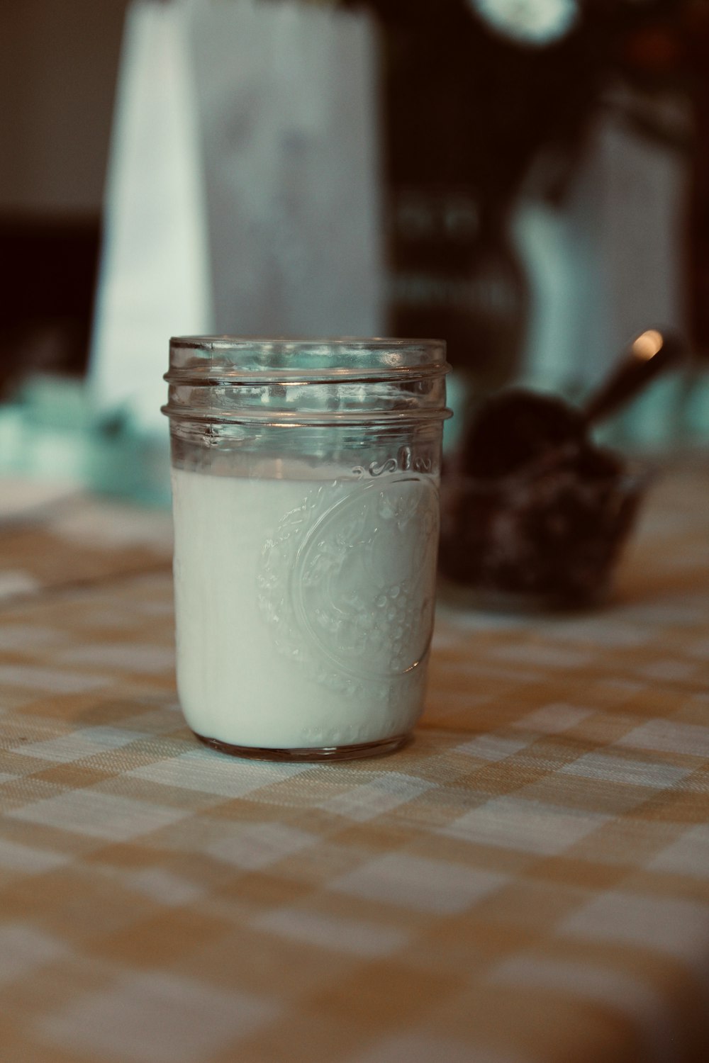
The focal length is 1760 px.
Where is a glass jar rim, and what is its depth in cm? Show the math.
Position in the image: (301, 359)
Endpoints: (171, 359), (443, 357)
Span in pixels = sqrt((443 - 171)^2 + (359 - 357)^2) = 272 px
Physical span: about 6.2 cm
Distance = focal length * physical span / span in pixels = 1760 * 6.2 / 272 = 40.1 cm
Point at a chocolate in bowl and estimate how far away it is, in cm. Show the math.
Position in the image: (534, 506)
Endpoints: (528, 608), (543, 395)
Span in pixels = sqrt((543 - 528)^2 + (608 - 395)^2) = 214 px
Physical span: about 7.1 cm
Distance = focal length * physical span / span in pixels = 1760 * 7.1 / 214 = 58.4 cm
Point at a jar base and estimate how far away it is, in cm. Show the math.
Position in the image: (310, 752)
Endpoints: (195, 735), (409, 740)
Span in pixels = sqrt((409 - 195)^2 + (740 - 735)^2) = 214 px
Physical span: about 5.0 cm
Distance = focal length * physical span / span in pixels = 1760 * 5.0 / 214 = 41.1 cm
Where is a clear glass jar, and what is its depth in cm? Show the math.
Position in the image: (304, 540)
Endpoints: (301, 757), (308, 342)
Span in pixels = sqrt((308 - 301)^2 + (757 - 342)^2) = 415 px
Physical span: about 9.5 cm
Distance = focal length * physical span / span in pixels = 1760 * 9.5 / 415 = 40.3 cm
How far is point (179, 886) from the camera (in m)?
0.344
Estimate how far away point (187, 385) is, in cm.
41.4
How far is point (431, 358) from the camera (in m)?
0.414
